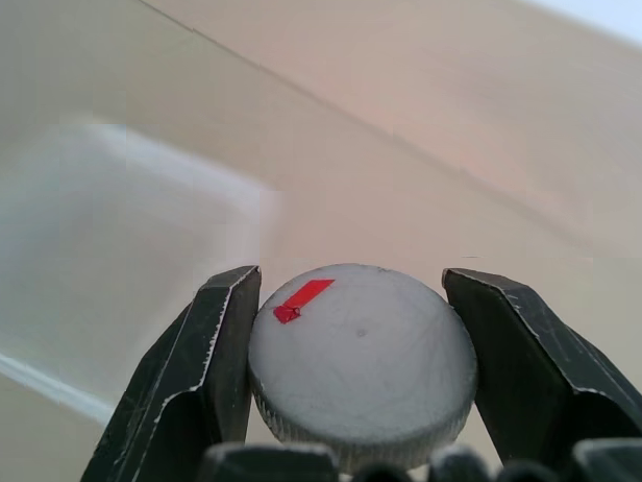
(1) how far apart the spot at pixel (297, 375) and the lid near (363, 355)
Solution: 0.013 metres
(2) Where along the depth axis is the lid near (363, 355), counting from the camera?
Solution: 0.077 metres
(3) Looking at this photo, what's the depth of the spot at pixel (156, 344)?
Solution: 0.066 metres
